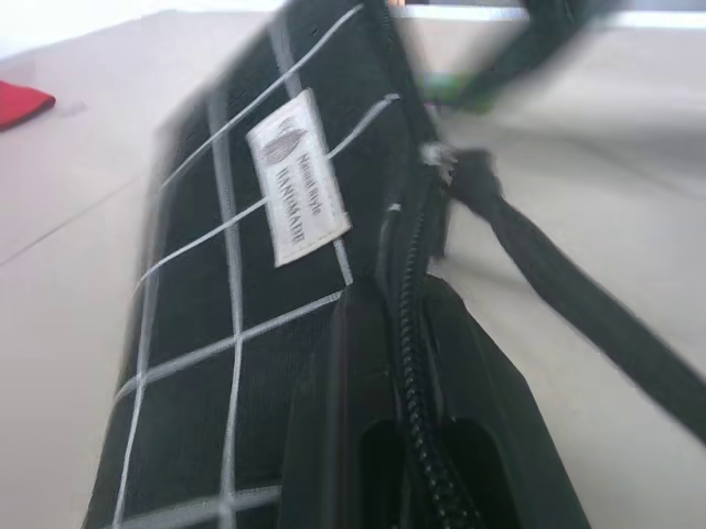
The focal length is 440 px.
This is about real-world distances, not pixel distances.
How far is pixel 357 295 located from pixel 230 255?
76 millimetres

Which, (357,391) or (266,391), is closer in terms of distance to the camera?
(357,391)

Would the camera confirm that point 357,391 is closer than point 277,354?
Yes

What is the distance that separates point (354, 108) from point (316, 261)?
0.049 metres

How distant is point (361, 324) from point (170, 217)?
5.32 inches

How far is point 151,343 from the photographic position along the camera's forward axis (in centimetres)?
14.4

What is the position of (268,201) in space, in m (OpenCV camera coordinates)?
(-0.027, -0.020, 0.139)

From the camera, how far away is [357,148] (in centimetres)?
12.2

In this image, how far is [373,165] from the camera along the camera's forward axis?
0.115 m

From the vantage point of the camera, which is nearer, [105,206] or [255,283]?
[255,283]

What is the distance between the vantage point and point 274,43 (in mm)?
171

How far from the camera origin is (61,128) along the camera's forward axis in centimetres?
37.1

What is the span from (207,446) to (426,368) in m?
0.069

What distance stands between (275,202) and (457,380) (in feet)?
0.300

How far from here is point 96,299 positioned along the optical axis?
7.82 inches

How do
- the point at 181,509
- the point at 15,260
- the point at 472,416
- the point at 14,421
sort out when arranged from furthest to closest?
1. the point at 15,260
2. the point at 14,421
3. the point at 181,509
4. the point at 472,416

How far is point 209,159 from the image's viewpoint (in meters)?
0.172

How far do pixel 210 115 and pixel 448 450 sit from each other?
0.170 metres

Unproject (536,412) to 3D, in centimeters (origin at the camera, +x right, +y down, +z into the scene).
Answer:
(2.7, 2.2, 6.4)

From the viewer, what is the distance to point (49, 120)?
1.287 feet

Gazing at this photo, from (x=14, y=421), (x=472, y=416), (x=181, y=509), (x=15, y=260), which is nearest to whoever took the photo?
(x=472, y=416)

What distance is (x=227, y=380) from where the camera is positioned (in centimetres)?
11.5

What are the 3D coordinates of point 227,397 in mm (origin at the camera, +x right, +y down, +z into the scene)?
(-33, 35, 111)
